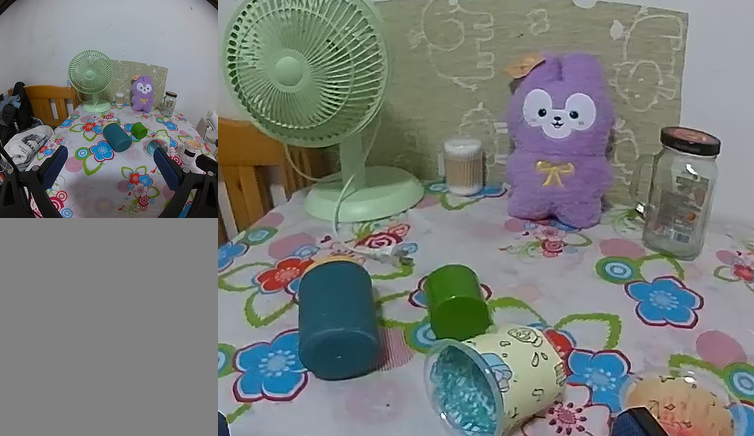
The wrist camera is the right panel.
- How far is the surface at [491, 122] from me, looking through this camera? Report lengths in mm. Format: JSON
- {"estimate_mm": 667}
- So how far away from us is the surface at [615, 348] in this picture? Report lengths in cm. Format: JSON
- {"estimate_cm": 37.3}
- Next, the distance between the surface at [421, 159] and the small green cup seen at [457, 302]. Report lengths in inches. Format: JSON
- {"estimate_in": 15.7}
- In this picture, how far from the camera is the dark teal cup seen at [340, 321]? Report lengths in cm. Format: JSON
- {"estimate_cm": 31.8}
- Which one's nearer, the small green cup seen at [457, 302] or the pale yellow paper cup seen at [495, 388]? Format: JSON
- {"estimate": "pale yellow paper cup"}
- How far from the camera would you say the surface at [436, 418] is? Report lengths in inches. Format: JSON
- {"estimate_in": 11.9}
